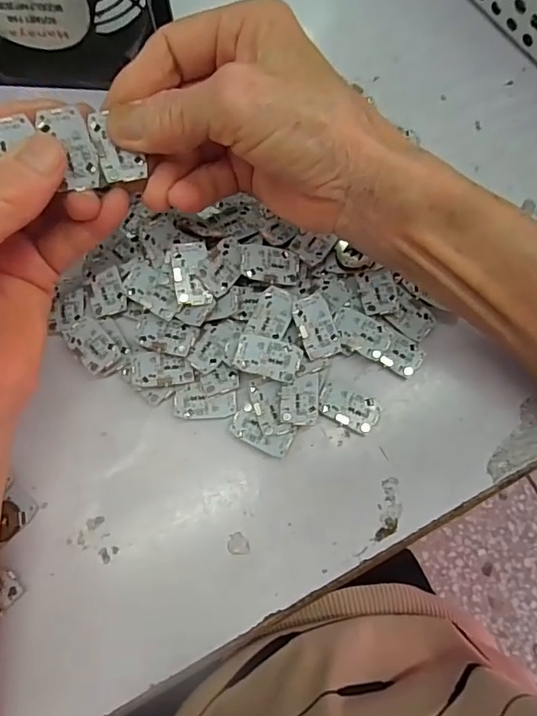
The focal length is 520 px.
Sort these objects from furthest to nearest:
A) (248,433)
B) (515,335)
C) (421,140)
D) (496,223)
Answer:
(421,140) → (248,433) → (515,335) → (496,223)

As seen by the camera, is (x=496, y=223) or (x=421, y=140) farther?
(x=421, y=140)

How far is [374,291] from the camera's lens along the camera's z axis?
0.26 metres

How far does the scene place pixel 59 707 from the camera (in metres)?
0.22

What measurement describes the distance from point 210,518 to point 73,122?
17.7 centimetres

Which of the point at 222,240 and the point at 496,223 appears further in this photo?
the point at 222,240

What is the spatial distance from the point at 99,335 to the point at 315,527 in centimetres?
13.8

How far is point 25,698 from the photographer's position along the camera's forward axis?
22.7 centimetres

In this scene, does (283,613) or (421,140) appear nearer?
(283,613)

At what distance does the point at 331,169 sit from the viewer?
0.19m

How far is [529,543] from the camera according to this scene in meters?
1.01

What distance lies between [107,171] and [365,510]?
0.610 ft

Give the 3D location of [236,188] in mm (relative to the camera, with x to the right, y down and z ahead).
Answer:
(-15, -78, 240)

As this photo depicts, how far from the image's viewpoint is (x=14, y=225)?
185 mm

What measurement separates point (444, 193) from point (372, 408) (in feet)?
0.34

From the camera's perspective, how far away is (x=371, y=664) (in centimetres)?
34.7

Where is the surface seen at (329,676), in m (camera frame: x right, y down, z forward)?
(0.039, 0.202, 0.330)

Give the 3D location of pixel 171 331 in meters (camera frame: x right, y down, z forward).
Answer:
(-0.047, -0.013, 0.250)

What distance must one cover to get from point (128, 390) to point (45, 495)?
0.06m

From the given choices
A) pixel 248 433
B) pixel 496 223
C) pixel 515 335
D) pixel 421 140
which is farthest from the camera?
pixel 421 140

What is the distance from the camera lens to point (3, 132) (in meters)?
0.19

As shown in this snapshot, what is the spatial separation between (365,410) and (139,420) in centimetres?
11.0

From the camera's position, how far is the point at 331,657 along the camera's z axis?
0.34 meters
